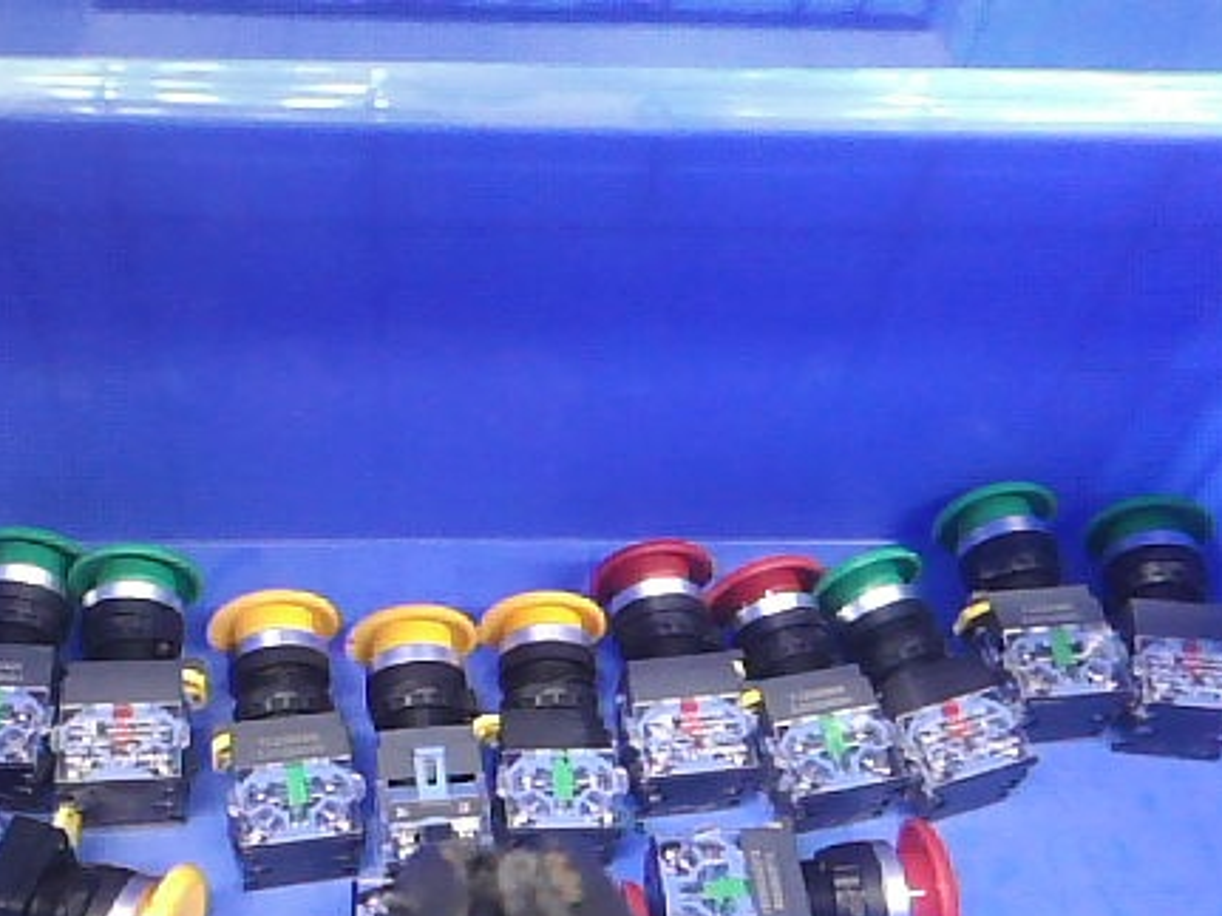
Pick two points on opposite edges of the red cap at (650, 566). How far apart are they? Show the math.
True size ~ 3.5 cm
Endpoints: (594, 577), (711, 556)
Size in pixels = sqrt((711 - 594)**2 + (577 - 556)**2) = 119 px
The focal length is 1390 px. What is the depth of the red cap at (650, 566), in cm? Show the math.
Distance from the camera = focal length * true size / size in pixels = 1390 * 3.5 / 119 = 40.9 cm
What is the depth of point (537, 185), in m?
0.34
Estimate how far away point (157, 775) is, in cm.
36.8
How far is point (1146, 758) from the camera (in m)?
0.42
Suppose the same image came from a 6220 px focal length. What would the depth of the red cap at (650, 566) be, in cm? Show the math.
Distance from the camera = focal length * true size / size in pixels = 6220 * 3.5 / 119 = 182.9 cm
